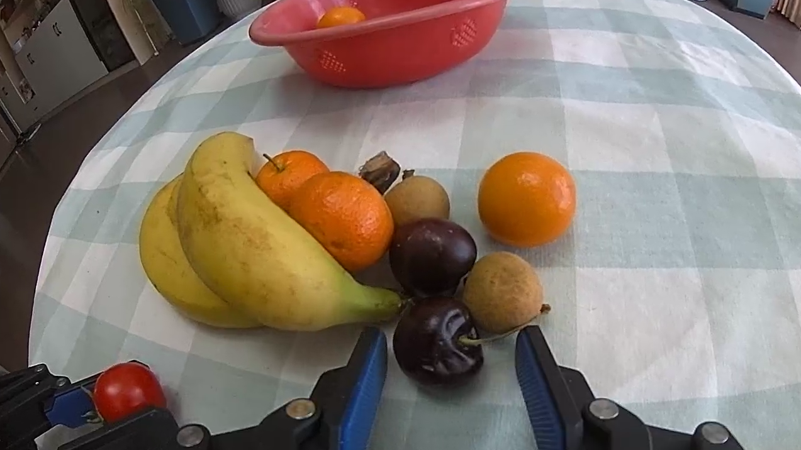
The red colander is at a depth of 16.0 cm.
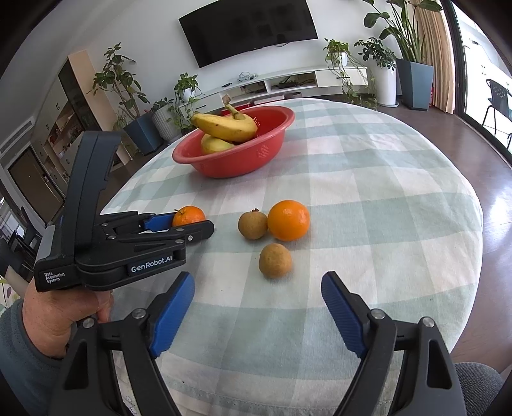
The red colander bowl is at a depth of 23.3 cm.
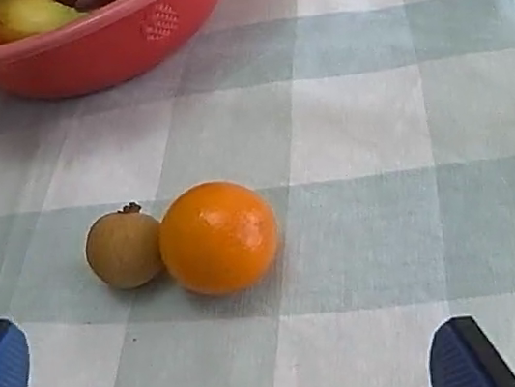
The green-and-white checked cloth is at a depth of 21.4 cm.
